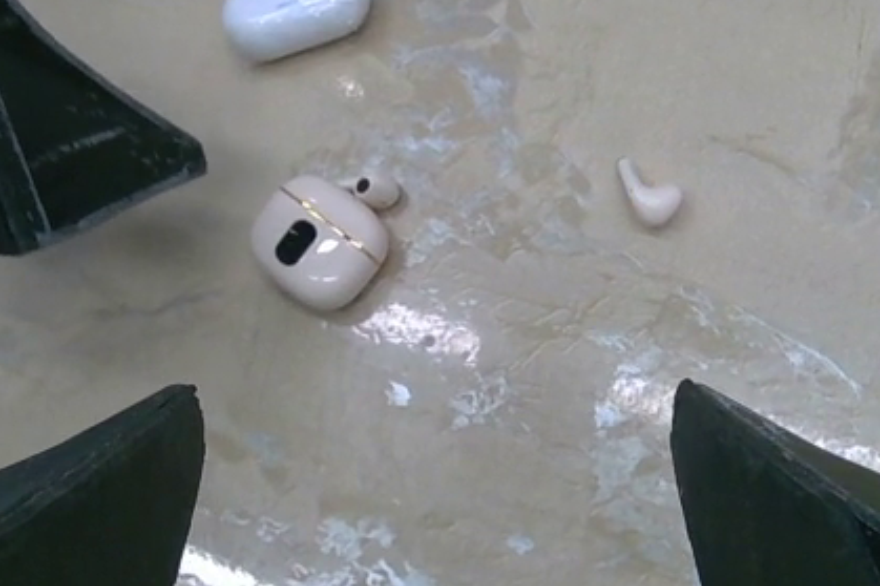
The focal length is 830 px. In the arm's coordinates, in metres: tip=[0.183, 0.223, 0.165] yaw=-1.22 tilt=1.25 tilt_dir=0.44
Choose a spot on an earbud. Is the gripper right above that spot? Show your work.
Earbud: pixel (656, 206)
Going straight down, the gripper lands at: (552, 504)
Error right in the picture ≈ 0.044 m
Error up in the picture ≈ 0.101 m
Picture right, in the arm's axes = (cos(yaw), sin(yaw)) = (cos(-1.22), sin(-1.22)) = (0.344, -0.939)
Picture up, in the arm's axes = (-sin(yaw), cos(yaw)) = (0.939, 0.344)
Move = error right × picture right + error up × picture up = 0.044 × (0.344, -0.939) + 0.101 × (0.939, 0.344) = (0.110, -0.007) m
Goal = tip + move = (0.183, 0.223) + (0.110, -0.007) = (0.293, 0.216) m
Distance to move = √(0.110² + (-0.007)²) = 0.110 m
Lined up (within 0.02 m)? 0.110 ≥ 0.02, so no
